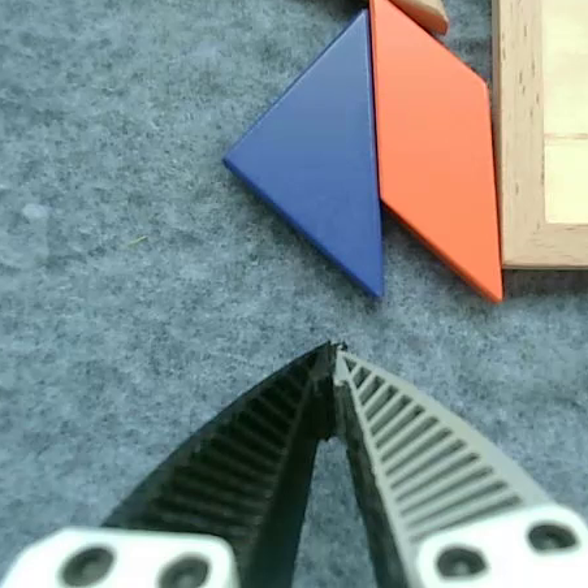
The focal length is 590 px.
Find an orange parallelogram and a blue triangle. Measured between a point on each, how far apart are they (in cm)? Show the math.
Orange parallelogram: pixel (437, 185), depth ≈ 12.7 cm
Blue triangle: pixel (307, 155), depth ≈ 12.7 cm
Difference in the image plane ≈ 2.9 cm
Depth difference = 12.7 - 12.7 = 0.0 cm
Straight-line distance = sqrt(difference in the image plane^2 + depth difference^2) = sqrt(2.9^2 + 0.0^2) = 2.9 cm
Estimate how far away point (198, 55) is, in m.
0.139
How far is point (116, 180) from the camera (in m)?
0.137
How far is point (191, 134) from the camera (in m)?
0.138
